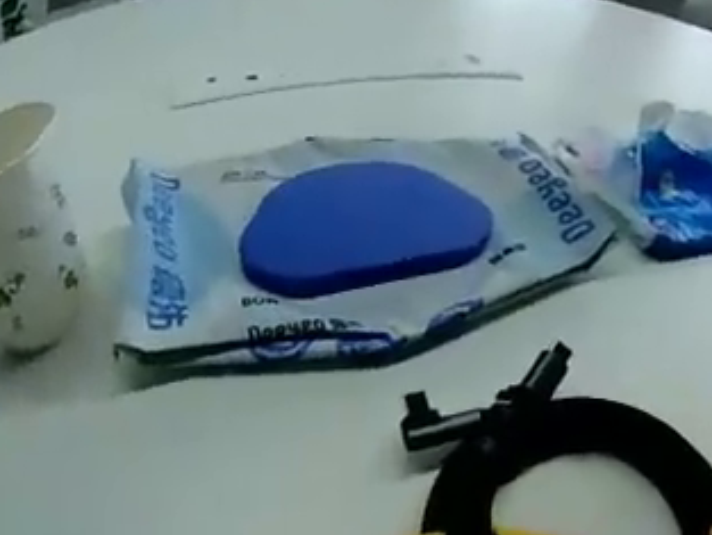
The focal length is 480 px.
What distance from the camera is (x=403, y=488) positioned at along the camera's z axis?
0.441 ft

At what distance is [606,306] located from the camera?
19.0cm

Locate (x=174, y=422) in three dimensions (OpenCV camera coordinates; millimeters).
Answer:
(-64, 50, 150)

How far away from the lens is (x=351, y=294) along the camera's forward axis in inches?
7.37

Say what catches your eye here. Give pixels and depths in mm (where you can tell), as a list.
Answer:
- black cable coil (590, 511)
- smaller blue wrapped pack (681, 187): 245 mm
- patterned paper cup (5, 226)
- flat crinkled plastic packet (351, 237): 199 mm

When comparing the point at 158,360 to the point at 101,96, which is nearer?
the point at 158,360

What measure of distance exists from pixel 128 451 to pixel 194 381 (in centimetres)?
3.5

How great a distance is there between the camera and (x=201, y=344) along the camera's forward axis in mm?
160

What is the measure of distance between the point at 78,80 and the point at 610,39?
26.39 inches

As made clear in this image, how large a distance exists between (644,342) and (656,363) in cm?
1.1

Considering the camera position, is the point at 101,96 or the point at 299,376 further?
the point at 101,96

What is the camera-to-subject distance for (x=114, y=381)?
0.531ft

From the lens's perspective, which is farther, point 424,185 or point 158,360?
point 424,185

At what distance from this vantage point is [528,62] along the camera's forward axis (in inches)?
16.74

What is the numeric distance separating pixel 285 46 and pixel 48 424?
381mm

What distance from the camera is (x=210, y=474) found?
13.7 cm

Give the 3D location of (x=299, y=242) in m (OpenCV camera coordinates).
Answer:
(-0.023, -0.010, 0.196)

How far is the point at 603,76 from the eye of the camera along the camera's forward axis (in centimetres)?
42.9
